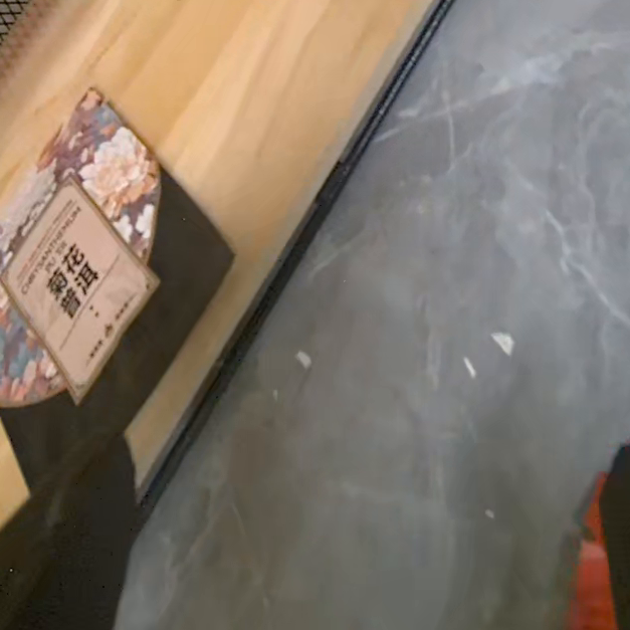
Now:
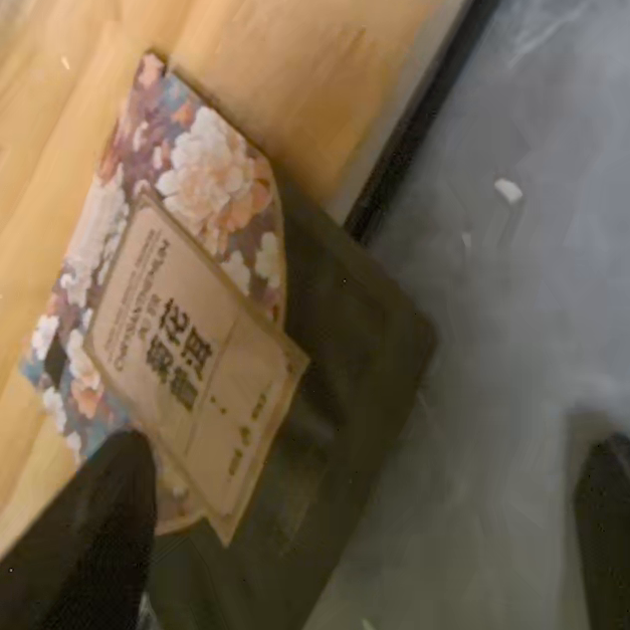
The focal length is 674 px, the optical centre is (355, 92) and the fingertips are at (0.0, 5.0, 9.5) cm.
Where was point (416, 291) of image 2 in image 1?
[240, 433]
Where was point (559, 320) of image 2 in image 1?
[326, 447]
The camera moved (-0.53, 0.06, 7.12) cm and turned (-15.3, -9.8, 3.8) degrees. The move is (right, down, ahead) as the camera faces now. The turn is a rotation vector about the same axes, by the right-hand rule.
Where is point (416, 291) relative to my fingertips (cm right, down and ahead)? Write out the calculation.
In image 1: (240, 433)
Lens distortion: small, but non-square pixels can throw off triangulation
Depth by eye ~ 11.9 cm
Right of the camera ~ 1.1 cm
Down from the camera ~ 3.3 cm
Offset = (right, down, depth) - fingertips = (1.1, 3.3, 11.9) - (0.0, 5.0, 9.5) = (1.1, -1.7, 2.4) cm
Is that point where the fingertips would close? no
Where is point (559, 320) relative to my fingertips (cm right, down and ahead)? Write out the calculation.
In image 1: (326, 447)
Lens distortion: small
Corrected for the turn = (326, 447) rotated by (15.3, 9.8, -3.8) degrees = (456, 240)
Parallax in x = 456 - 559 = -103 px
Pixels from centre = 456 - 355 = 101 px
Depth = (focal length * move right - pixels from centre * move ahead) / parallax = (674 * (-0.53) - 101 * 7.12) / (-103) = (-357.22 - 719.12) / (-103) = -1076.34 / (-103) = 10.4 cm
Right of the camera ~ 3.2 cm
Down from the camera ~ 3.3 cm
Offset = (right, down, depth) - fingertips = (3.2, 3.3, 10.4) - (0.0, 5.0, 9.5) = (3.2, -1.7, 0.9) cm
Is that point where the fingertips would close? no
